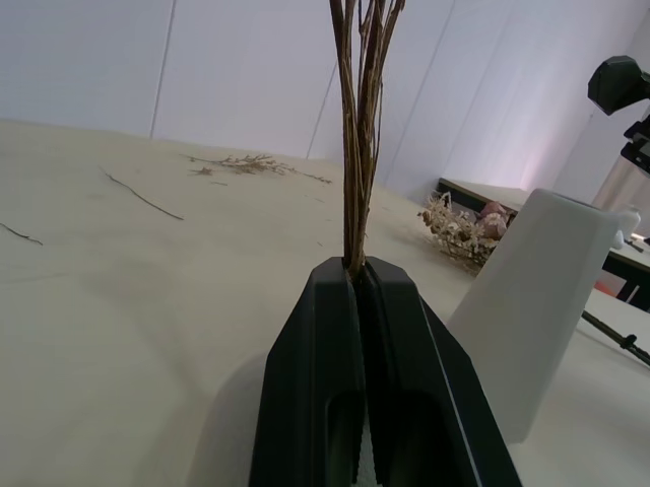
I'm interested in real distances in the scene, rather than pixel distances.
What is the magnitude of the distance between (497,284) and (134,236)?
29.0cm

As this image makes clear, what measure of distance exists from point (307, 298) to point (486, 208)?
19.96 inches

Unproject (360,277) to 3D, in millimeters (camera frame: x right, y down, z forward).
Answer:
(8, 7, 87)

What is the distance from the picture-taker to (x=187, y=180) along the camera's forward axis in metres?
0.52

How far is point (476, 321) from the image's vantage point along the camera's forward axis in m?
0.23

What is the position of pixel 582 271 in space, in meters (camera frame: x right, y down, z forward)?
(0.131, 0.013, 0.201)

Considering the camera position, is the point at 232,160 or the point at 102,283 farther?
the point at 232,160

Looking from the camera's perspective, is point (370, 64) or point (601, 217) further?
point (601, 217)

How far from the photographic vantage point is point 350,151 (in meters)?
0.08

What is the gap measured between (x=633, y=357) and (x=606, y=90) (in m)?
0.34

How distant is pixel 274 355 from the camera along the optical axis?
6.7cm

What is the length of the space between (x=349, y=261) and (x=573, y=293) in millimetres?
169

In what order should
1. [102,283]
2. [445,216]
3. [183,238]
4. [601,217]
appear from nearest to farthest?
[601,217]
[102,283]
[183,238]
[445,216]

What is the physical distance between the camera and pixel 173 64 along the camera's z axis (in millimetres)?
673

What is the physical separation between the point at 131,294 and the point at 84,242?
0.257ft

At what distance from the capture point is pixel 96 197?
39.4cm

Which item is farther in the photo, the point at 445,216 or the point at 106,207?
the point at 445,216

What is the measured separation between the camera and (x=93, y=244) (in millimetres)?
311

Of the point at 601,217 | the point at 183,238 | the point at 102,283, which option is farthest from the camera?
the point at 183,238

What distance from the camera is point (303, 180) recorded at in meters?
0.71

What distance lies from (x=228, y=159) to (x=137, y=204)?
288 millimetres

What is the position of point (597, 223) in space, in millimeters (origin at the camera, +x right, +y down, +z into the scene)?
(134, -11, 195)

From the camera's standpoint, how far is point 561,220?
20.2 cm
